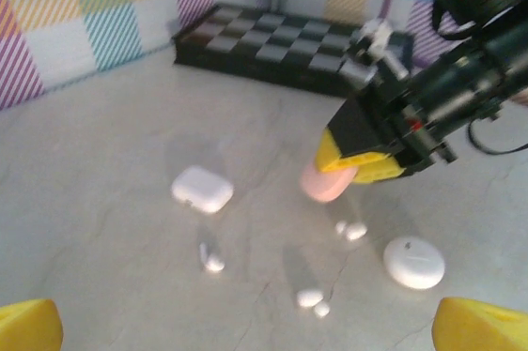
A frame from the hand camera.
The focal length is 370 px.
If the left and right halves of the photo were swapped, would the round white case @ [413, 262] end up in the left half?
yes
Suppose two grippers wait at opposite side edges of the image. Which one, right or left, has the shorter reach to the round white case @ [413, 262]?
right
